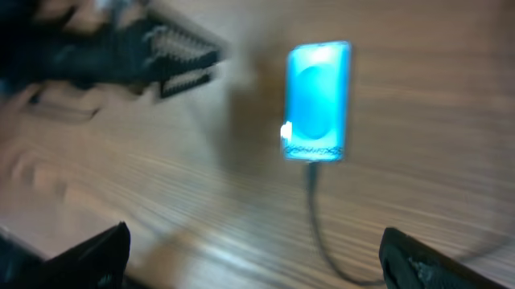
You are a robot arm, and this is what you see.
Q1. how far from the phone located at 314,127 are the gripper tips right now
Use metres.
A1. 0.254 meters

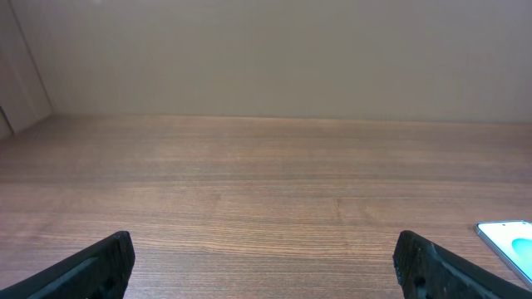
Q2. how far from the phone located at 507,235 are the gripper tips right now
Use metres.
A2. 0.360 meters

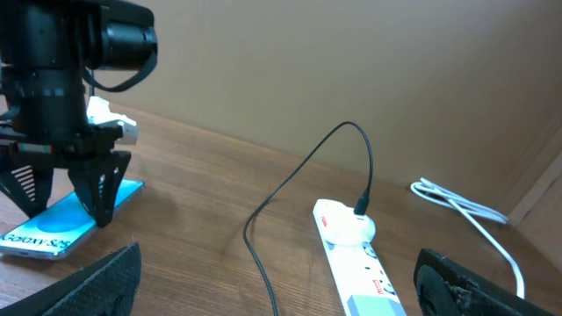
Q3. how far from the phone located at 46,238 are the gripper tips right now
Use metres.
A3. 0.280 meters

